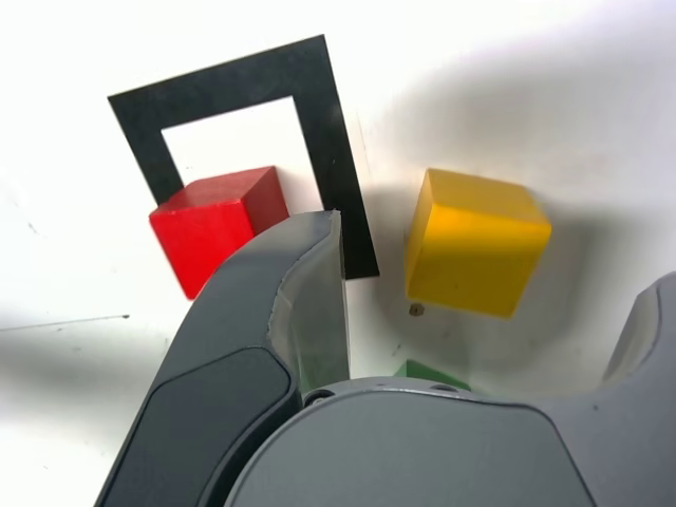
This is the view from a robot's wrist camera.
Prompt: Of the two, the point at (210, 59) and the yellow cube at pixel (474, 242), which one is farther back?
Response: the point at (210, 59)

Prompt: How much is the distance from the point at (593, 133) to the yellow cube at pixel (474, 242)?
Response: 0.068 metres

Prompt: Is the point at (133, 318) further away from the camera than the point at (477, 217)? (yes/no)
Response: yes

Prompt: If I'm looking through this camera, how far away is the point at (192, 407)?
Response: 0.066 metres

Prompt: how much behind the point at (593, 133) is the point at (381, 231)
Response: 0.033 metres

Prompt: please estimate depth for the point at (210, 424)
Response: 0.064 metres

